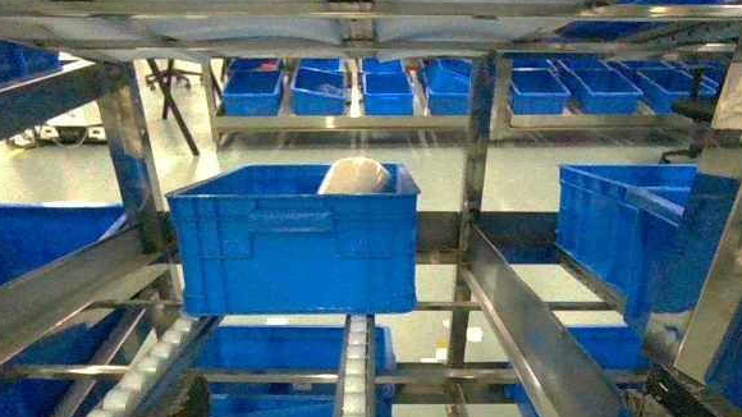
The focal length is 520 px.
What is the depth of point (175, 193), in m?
0.661
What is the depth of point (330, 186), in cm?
92.5
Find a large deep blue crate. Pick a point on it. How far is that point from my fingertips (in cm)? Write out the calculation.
Where the fingertips would meet: at (428, 391), depth ~ 10.0 cm
Large deep blue crate: at (266, 244), depth ~ 65.4 cm
Ahead = object depth - fingertip depth = 65.4 - 10.0 = 55.4 cm
Right of the fingertips ~ -15.6 cm
Down from the fingertips ~ -5.9 cm
Distance = sqrt(ahead**2 + right**2 + down**2) = sqrt(55.4**2 + (-15.6)**2 + (-5.9)**2) = 57.9 cm
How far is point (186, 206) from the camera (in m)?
0.634
